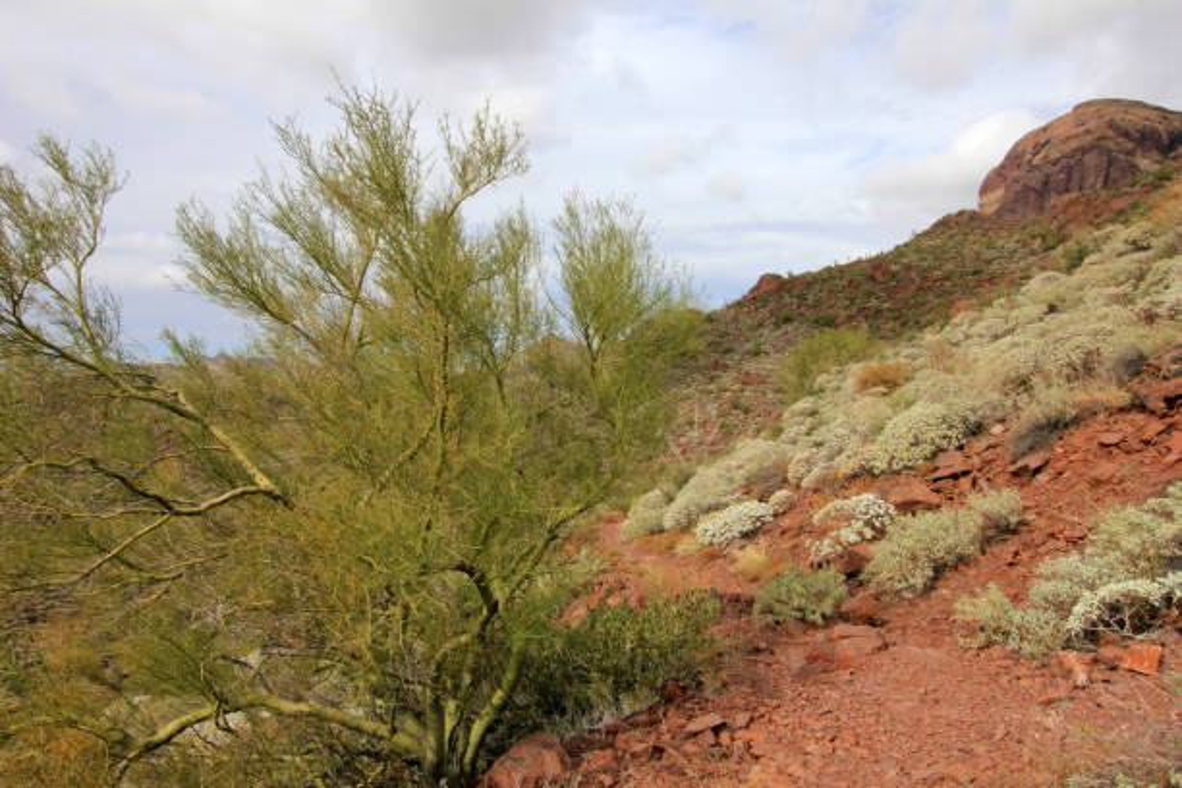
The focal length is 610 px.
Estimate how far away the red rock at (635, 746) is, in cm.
412.9
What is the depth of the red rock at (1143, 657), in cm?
349.8
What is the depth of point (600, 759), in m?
4.06
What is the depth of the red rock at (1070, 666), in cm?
372.1
